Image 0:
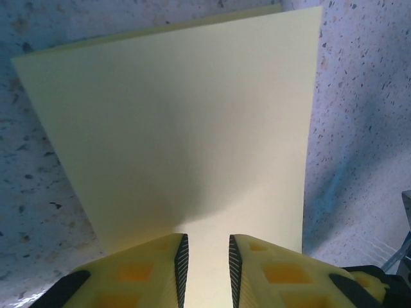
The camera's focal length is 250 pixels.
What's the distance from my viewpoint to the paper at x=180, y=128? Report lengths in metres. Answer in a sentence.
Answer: The paper at x=180, y=128 appears at a camera distance of 0.089 m.
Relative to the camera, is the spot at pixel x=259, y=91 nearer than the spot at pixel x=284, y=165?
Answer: yes
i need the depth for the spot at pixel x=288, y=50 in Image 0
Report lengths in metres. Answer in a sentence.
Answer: The depth of the spot at pixel x=288, y=50 in Image 0 is 0.106 m.
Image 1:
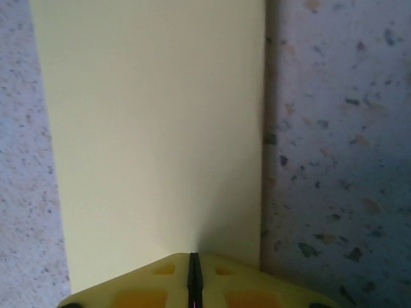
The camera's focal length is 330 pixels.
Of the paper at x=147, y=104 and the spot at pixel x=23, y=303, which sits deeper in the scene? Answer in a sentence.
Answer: From the camera's viewpoint, the farther of the paper at x=147, y=104 and the spot at pixel x=23, y=303 is the spot at pixel x=23, y=303.
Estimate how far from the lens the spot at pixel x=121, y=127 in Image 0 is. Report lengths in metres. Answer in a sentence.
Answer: From where the picture was taken, the spot at pixel x=121, y=127 in Image 0 is about 0.077 m away.
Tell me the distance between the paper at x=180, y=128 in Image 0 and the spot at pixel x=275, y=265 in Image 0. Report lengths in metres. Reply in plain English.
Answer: Straight-line distance, the paper at x=180, y=128 in Image 0 to the spot at pixel x=275, y=265 in Image 0: 0.053 m.
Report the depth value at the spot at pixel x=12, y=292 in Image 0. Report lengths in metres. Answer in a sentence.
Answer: In camera coordinates, the spot at pixel x=12, y=292 in Image 0 has a depth of 0.076 m.
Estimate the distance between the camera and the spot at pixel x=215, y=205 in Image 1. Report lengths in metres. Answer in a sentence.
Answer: The spot at pixel x=215, y=205 in Image 1 sits 0.089 m from the camera.
